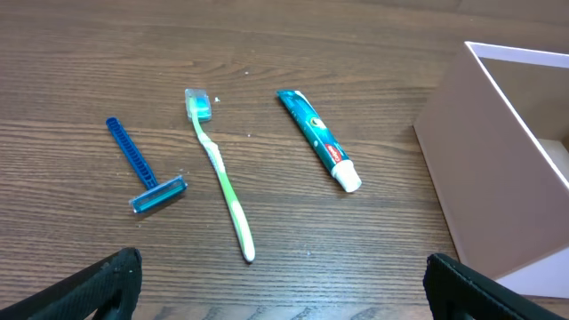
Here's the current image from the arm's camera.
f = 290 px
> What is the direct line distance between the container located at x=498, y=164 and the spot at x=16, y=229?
roughly 34.8 centimeters
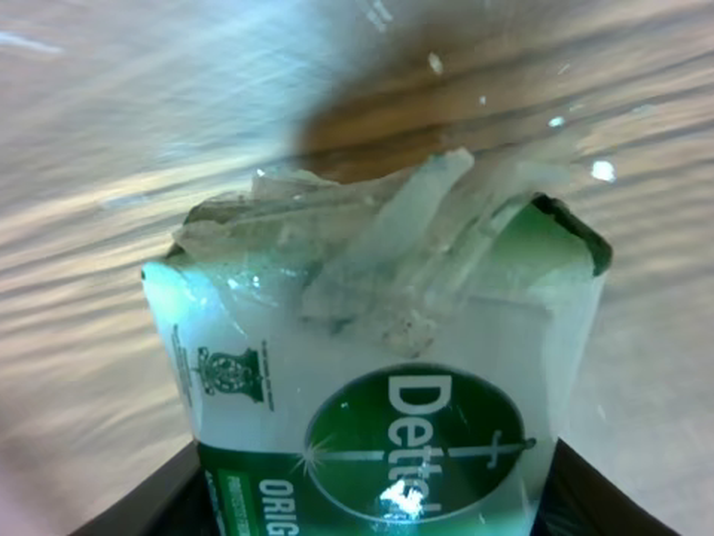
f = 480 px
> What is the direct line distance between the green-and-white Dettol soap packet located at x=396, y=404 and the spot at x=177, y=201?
roughly 9.8 centimeters
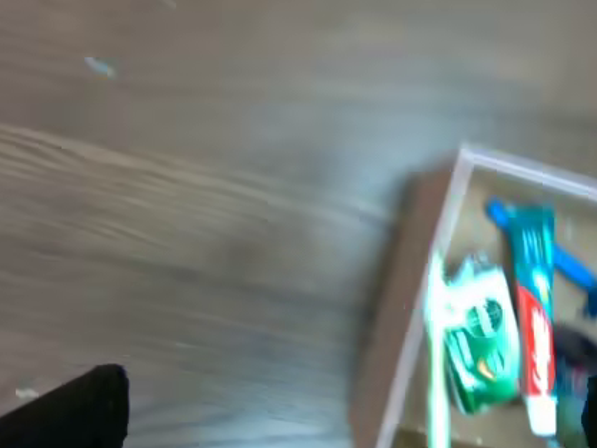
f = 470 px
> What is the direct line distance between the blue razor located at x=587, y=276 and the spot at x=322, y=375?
roughly 20.3 centimeters
